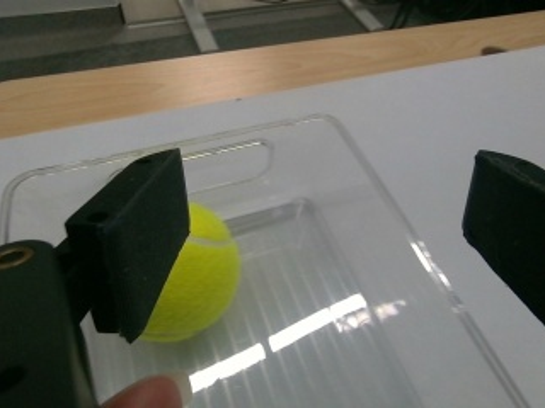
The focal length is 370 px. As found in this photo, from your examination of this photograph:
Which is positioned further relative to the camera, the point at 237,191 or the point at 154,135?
the point at 154,135

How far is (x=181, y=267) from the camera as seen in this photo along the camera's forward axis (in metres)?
0.157

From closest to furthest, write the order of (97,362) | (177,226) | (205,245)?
(177,226) < (205,245) < (97,362)

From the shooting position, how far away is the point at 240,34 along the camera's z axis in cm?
160.1

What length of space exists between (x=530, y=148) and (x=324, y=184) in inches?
7.90

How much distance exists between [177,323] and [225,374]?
44 millimetres

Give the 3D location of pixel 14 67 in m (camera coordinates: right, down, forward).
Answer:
(-0.908, -0.485, 1.378)

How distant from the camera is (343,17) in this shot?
177.7 cm

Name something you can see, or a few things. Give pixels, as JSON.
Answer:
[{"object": "clear plastic tray", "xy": [385, 255]}]

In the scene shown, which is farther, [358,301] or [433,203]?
[433,203]

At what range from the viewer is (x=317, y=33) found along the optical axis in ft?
5.496

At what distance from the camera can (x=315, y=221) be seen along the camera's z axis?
0.802ft

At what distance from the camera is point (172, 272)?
15.6cm

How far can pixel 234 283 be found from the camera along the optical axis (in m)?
0.176

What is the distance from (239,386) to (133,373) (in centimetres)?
5.1

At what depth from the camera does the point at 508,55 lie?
39.8cm

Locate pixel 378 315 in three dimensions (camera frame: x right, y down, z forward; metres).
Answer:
(0.062, 0.065, 0.212)

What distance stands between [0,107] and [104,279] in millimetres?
338
